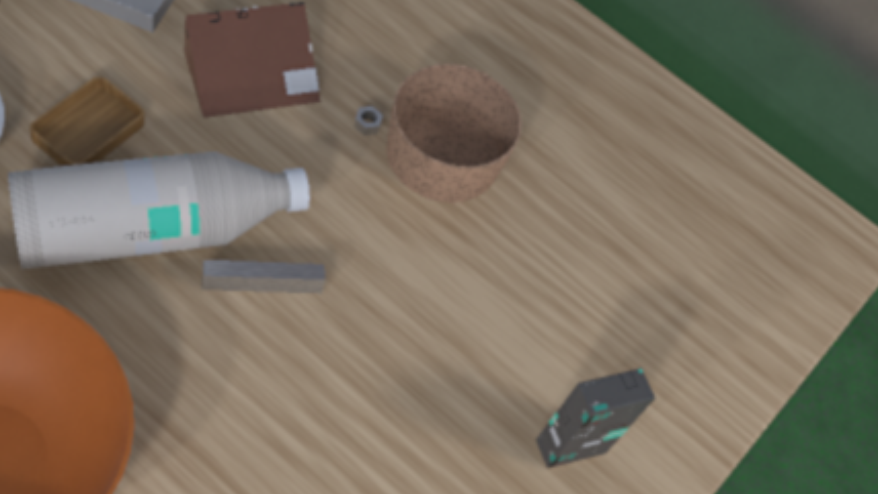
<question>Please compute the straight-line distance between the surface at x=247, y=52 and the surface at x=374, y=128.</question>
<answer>11.4 centimetres</answer>
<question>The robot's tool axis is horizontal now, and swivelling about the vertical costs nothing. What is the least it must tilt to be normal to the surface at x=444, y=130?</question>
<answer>90 deg</answer>
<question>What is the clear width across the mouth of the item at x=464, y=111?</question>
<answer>9.4 centimetres</answer>
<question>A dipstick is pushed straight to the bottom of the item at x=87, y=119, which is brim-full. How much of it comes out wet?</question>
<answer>1.0 centimetres</answer>
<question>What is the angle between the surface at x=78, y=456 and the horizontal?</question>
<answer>39 deg</answer>
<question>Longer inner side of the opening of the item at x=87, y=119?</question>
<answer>6.9 centimetres</answer>
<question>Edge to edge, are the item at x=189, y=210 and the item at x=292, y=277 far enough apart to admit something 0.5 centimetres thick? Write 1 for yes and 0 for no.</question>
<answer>1</answer>
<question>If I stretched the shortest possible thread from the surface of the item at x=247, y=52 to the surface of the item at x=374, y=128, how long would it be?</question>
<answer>3.1 centimetres</answer>
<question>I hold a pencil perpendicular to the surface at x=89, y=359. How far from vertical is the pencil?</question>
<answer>63 deg</answer>
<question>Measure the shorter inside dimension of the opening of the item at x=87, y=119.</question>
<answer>4.7 centimetres</answer>
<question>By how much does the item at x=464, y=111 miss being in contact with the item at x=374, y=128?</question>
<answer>0.8 centimetres</answer>
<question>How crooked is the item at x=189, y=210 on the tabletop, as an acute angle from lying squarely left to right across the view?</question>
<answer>16 deg</answer>
